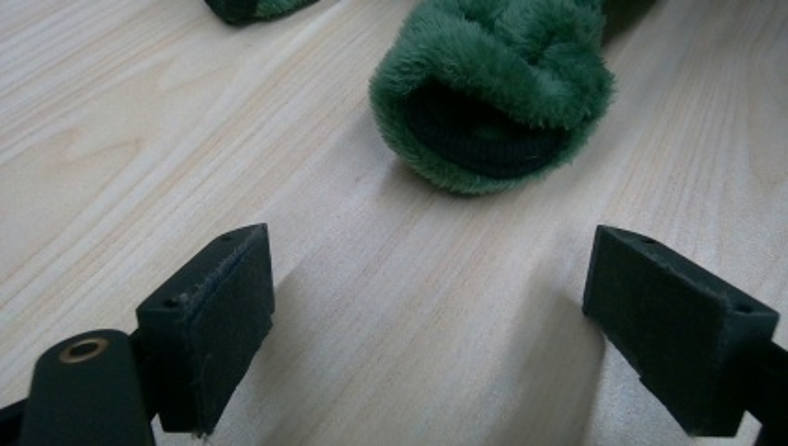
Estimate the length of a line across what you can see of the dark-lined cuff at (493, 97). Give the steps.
Actual size: about 6.3 cm
Edge pixels: (370, 97), (610, 97)
Size in pixels = 610 - 370 = 240 px
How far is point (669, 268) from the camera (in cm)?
6.9
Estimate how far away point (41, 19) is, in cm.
15.7
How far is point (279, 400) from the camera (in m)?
0.093
